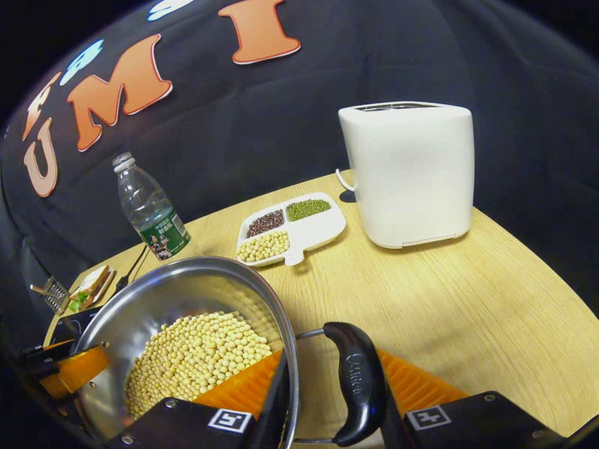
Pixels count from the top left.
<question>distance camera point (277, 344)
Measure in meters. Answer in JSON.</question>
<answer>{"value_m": 0.15}</answer>
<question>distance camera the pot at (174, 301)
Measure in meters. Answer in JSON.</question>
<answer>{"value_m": 0.22}</answer>
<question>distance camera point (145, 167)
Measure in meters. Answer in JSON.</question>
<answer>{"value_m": 0.50}</answer>
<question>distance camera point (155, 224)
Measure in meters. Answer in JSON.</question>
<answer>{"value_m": 0.26}</answer>
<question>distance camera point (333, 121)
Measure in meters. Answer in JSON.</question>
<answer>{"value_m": 0.51}</answer>
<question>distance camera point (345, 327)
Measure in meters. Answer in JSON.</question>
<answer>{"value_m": 0.13}</answer>
